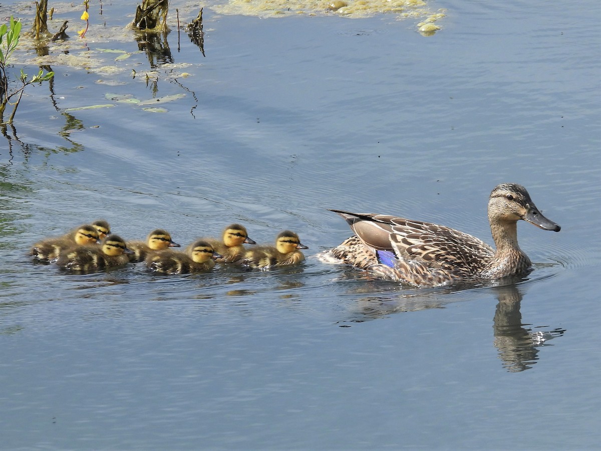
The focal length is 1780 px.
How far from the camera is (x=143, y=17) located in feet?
71.3

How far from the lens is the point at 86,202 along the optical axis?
46.7 ft

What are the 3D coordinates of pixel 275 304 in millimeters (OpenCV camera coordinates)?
(-155, 496, 11148)

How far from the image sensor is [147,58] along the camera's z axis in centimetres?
2022

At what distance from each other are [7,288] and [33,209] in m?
2.37

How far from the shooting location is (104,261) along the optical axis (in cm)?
1263

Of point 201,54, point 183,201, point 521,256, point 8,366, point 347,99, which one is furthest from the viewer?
point 201,54

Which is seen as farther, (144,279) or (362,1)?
(362,1)

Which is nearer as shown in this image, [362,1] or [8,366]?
[8,366]

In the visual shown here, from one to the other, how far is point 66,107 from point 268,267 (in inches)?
226

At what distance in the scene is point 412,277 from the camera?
12.2m

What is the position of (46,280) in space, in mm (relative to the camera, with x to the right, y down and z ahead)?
(-1716, 374, 12047)

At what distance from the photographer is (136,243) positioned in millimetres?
12937

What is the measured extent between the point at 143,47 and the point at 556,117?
6931 millimetres

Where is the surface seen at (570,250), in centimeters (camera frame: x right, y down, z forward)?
(188, 18, 1238)

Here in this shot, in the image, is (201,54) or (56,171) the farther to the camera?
(201,54)

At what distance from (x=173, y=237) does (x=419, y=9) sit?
28.5 feet

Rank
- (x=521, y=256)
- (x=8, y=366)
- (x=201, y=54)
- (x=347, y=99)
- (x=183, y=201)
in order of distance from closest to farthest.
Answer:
(x=8, y=366) → (x=521, y=256) → (x=183, y=201) → (x=347, y=99) → (x=201, y=54)

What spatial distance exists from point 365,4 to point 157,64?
3331 millimetres

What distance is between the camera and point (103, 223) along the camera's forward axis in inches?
525

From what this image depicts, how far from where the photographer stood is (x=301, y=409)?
8406 millimetres

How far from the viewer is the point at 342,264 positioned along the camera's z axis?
1289 centimetres

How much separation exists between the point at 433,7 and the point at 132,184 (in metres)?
7.68
